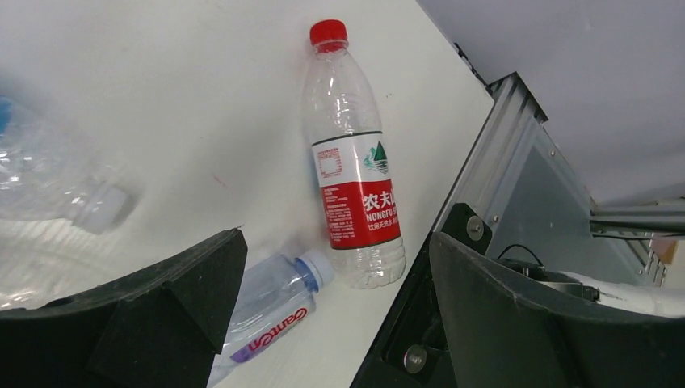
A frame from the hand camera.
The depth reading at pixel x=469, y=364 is 3.9 inches.
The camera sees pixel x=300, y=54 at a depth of 12.8 inches.
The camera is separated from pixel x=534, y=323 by 2.5 inches.
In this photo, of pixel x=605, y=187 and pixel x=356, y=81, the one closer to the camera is pixel x=356, y=81.
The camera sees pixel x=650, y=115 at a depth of 17.5 inches.
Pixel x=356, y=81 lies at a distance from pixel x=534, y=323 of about 10.3 inches.
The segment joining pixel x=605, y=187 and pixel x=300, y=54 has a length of 20.8 inches.
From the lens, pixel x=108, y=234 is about 9.6 inches away.
